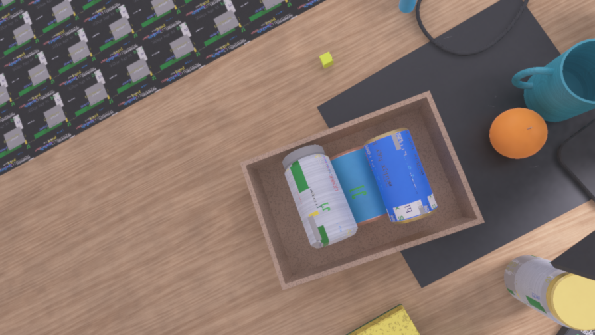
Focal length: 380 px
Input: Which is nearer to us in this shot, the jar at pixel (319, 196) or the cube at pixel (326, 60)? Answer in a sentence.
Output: Of the jar at pixel (319, 196) and the cube at pixel (326, 60), nearest the camera position is the jar.
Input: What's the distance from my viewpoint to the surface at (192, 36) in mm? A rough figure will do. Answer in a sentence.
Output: The camera is separated from the surface at (192, 36) by 1621 mm.
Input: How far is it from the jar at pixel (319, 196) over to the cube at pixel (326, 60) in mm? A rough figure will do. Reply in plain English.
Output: Straight-line distance, the jar at pixel (319, 196) to the cube at pixel (326, 60): 251 mm.
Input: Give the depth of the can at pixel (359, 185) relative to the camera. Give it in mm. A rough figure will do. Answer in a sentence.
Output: The distance between the lens and the can at pixel (359, 185) is 550 mm.
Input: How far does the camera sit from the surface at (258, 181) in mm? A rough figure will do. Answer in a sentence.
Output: Measured from the camera, the surface at (258, 181) is 628 mm away.
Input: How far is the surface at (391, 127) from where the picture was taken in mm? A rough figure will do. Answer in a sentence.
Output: Measured from the camera, the surface at (391, 127) is 624 mm away.
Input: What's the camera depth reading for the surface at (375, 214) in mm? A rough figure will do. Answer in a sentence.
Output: The surface at (375, 214) lies at roughly 543 mm from the camera.
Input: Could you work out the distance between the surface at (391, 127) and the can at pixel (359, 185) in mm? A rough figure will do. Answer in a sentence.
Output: A string stretched from the surface at (391, 127) to the can at pixel (359, 185) would measure 134 mm.
